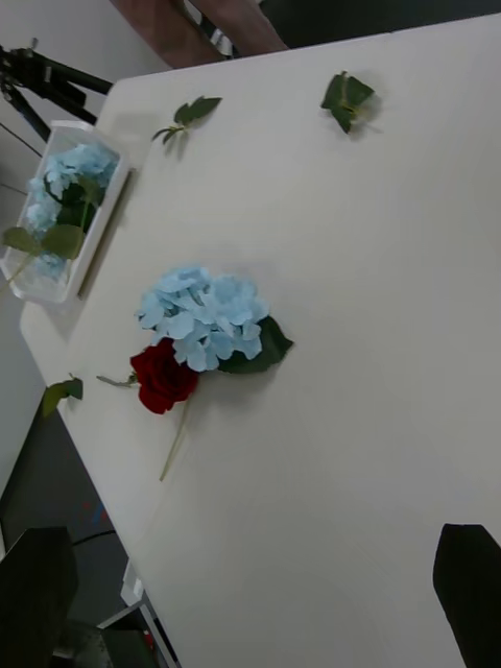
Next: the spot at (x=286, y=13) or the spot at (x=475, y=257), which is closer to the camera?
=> Between the spot at (x=475, y=257) and the spot at (x=286, y=13), the nearer to the camera turns out to be the spot at (x=475, y=257).
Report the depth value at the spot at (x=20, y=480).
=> The spot at (x=20, y=480) appears at a camera distance of 2.821 meters.
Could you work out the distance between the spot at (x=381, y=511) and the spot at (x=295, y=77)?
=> Measured point to point, the spot at (x=381, y=511) and the spot at (x=295, y=77) are 0.535 meters apart.
